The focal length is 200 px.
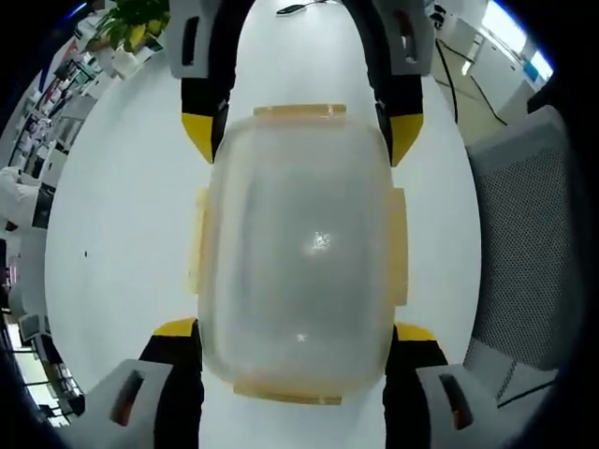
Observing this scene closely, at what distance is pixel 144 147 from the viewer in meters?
0.221

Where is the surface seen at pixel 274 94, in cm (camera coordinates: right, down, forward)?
(-2.7, -17.4, 20.6)

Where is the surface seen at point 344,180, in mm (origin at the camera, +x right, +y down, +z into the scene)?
(35, -37, 138)

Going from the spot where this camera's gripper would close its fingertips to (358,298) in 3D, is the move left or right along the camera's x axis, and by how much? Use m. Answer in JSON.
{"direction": "right", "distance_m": 0.043}

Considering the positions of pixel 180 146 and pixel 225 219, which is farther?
pixel 180 146

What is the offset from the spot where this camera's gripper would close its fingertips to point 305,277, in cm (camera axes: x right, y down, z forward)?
(0.9, -2.1, 0.0)

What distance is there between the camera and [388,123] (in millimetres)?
82

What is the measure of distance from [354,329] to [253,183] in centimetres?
12.4

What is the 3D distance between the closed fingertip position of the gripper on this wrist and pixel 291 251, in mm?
38

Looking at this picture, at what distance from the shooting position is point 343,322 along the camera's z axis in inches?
4.50

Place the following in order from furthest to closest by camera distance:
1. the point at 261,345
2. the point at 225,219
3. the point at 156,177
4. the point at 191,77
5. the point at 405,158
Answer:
the point at 156,177 > the point at 405,158 > the point at 225,219 > the point at 261,345 > the point at 191,77

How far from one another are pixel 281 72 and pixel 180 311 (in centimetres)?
32.8

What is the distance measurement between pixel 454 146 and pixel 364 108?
0.125 metres

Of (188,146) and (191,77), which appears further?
(188,146)

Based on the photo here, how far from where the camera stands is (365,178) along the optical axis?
0.451ft

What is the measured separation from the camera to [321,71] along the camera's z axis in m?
0.208

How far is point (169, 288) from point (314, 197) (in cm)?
17.5

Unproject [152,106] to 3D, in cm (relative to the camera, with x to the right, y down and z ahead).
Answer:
(-27.5, -24.0, 24.5)

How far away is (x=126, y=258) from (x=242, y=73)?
31.4 cm

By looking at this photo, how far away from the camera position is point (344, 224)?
13.1cm

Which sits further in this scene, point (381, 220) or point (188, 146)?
point (188, 146)

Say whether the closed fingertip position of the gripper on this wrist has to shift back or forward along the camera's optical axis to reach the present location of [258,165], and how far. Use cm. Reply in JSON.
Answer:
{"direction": "forward", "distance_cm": 2.1}

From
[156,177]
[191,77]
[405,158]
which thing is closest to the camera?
[191,77]

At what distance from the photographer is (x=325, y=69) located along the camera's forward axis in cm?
20.8

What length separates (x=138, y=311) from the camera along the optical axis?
175 mm

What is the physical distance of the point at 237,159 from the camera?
0.147m

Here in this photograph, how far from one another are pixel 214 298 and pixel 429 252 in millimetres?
186
